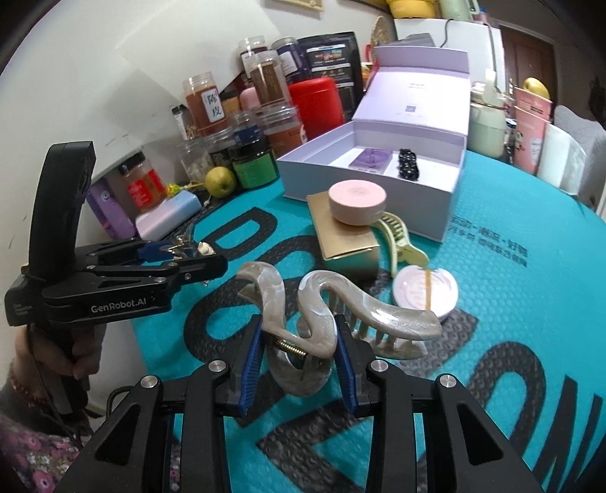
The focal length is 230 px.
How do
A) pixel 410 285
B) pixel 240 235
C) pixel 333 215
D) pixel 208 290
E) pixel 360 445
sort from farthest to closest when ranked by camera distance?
pixel 240 235 → pixel 208 290 → pixel 333 215 → pixel 410 285 → pixel 360 445

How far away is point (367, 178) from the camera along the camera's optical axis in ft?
0.73

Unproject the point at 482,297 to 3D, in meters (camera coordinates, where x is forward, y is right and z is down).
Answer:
(0.152, 0.159, 0.033)

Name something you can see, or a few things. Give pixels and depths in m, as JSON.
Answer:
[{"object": "purple card packet", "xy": [369, 158], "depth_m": 0.332}, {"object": "black beaded hair clip", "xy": [407, 163], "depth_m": 0.289}, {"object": "round pink compact", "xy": [426, 292], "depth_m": 0.159}, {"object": "open pale lilac cardboard box", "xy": [404, 197], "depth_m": 0.206}]

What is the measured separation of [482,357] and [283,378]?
0.14m

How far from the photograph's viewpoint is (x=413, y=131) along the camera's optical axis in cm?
32.8

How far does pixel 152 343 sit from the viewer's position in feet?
0.62

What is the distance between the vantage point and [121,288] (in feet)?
0.32

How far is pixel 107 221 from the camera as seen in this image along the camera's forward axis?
328 millimetres

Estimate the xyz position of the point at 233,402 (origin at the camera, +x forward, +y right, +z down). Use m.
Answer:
(0.061, -0.020, 0.045)

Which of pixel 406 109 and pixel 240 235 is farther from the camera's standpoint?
pixel 406 109

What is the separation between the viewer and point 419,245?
211 millimetres

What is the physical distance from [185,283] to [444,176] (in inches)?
14.27

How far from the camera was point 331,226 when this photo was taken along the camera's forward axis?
19.8 centimetres

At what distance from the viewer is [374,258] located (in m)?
0.18

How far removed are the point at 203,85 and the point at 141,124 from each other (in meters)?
0.16

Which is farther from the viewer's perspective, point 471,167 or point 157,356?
point 471,167

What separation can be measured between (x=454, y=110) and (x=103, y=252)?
1.739ft
